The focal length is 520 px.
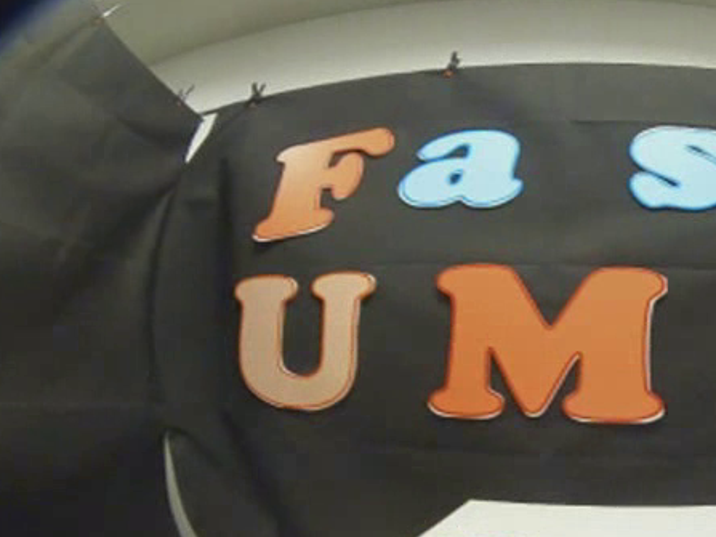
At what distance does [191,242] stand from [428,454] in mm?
771

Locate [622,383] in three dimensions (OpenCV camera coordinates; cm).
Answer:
(40.2, 20.3, 68.9)

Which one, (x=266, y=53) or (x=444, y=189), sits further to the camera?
(x=266, y=53)

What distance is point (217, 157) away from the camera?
127.4 centimetres

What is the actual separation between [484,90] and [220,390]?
882 millimetres

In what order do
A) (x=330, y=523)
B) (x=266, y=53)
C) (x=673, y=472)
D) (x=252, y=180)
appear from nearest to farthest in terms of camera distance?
(x=673, y=472)
(x=330, y=523)
(x=252, y=180)
(x=266, y=53)

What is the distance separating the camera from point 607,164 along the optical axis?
84.4 centimetres

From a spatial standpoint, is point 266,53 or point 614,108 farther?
point 266,53

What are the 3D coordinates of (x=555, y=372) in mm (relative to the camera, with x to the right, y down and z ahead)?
(306, 187, 743)

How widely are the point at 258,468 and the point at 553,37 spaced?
182.8cm

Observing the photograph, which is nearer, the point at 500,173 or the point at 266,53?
the point at 500,173

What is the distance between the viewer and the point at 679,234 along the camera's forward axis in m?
0.717

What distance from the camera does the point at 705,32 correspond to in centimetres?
147.6

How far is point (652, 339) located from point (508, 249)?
0.300 m

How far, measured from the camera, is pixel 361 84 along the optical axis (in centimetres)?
119.0

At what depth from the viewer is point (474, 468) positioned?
30.24 inches

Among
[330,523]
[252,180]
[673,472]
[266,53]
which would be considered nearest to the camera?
[673,472]

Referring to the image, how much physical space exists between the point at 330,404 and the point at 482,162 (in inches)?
22.60

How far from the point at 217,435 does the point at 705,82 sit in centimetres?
132.5

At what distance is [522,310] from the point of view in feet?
2.605

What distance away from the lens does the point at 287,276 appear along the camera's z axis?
102.7 centimetres

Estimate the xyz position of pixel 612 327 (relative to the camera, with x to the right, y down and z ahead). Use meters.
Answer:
(0.397, 0.103, 0.723)

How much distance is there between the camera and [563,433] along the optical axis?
71.4 centimetres
